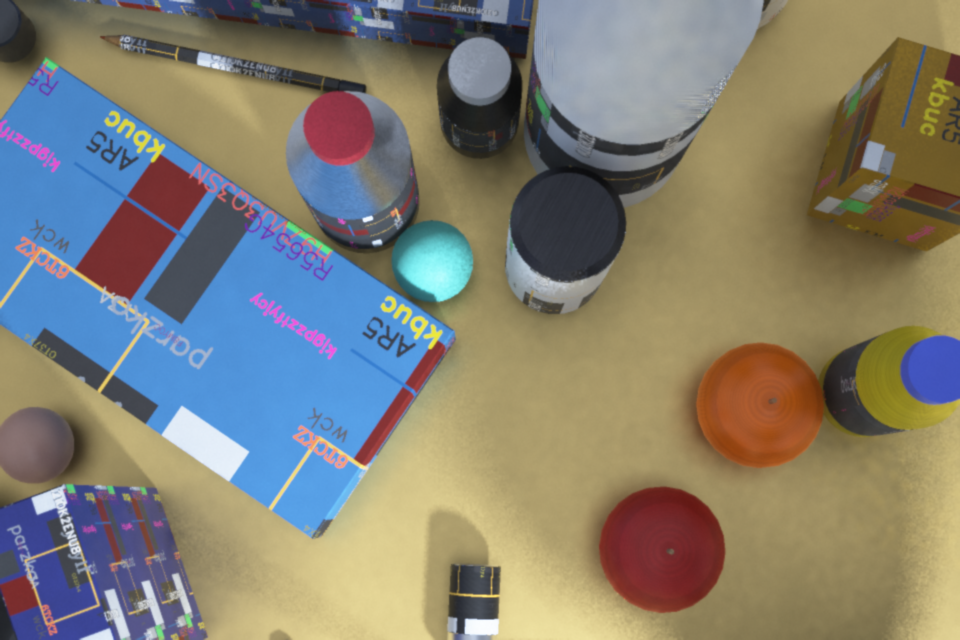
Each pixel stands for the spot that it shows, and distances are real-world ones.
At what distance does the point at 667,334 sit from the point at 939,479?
16.3 cm

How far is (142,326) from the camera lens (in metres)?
0.781

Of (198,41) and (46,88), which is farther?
(198,41)

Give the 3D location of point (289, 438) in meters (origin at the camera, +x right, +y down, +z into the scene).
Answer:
(-0.095, 0.059, 0.775)

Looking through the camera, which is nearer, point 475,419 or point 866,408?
point 866,408

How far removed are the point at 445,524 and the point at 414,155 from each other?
19.9 cm

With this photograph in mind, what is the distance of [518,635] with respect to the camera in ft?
2.659

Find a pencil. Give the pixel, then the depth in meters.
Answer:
[234,64], 0.838 meters

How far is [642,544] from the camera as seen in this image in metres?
0.760

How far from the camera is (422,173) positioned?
83.9 centimetres

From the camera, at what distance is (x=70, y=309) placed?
782 mm

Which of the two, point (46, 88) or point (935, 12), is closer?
point (46, 88)

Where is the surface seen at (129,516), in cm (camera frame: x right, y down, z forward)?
(-16.6, 9.3, 73.2)

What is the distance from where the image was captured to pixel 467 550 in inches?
32.11

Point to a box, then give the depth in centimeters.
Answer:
[200, 303], 78.3 centimeters

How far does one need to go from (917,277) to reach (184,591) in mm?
421

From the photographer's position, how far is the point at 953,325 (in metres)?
0.830

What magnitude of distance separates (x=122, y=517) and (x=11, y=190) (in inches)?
7.41

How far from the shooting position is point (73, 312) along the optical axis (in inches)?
30.79
